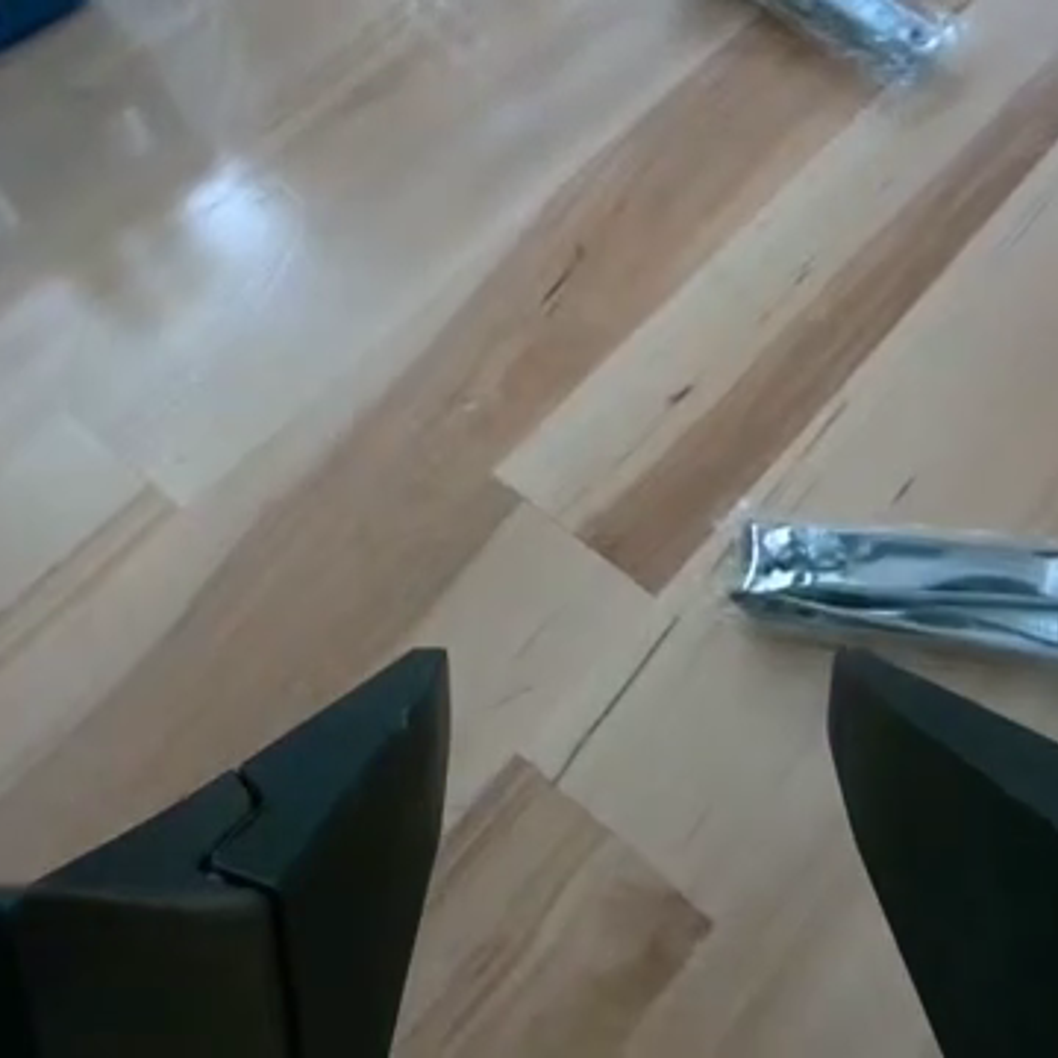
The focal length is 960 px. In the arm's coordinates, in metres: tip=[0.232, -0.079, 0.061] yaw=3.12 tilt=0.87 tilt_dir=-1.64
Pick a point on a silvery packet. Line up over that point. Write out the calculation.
Silvery packet: at (959, 592)
Spot straight below the gripper: (589, 828)
Offset right in the image: about 0.068 m
Offset up in the image: about 0.039 m
Image right, in the arm's axes = (cos(yaw), sin(yaw)) = (cos(3.12), sin(3.12)) = (-1.000, 0.022)
Image up, in the arm's axes = (-sin(yaw), cos(yaw)) = (-0.022, -1.000)
Move = offset right * image right + offset up * image up = 0.068 * (-1.000, 0.022) + 0.039 * (-0.022, -1.000) = (-0.069, -0.038) m
New position = tip + move = (0.232, -0.079) + (-0.069, -0.038) = (0.163, -0.117) m
Distance to move = sqrt((-0.069)^2 + (-0.038)^2) = 0.079 m
Lined up before the move (within 0.02 m)? 0.079 >= 0.02, so no
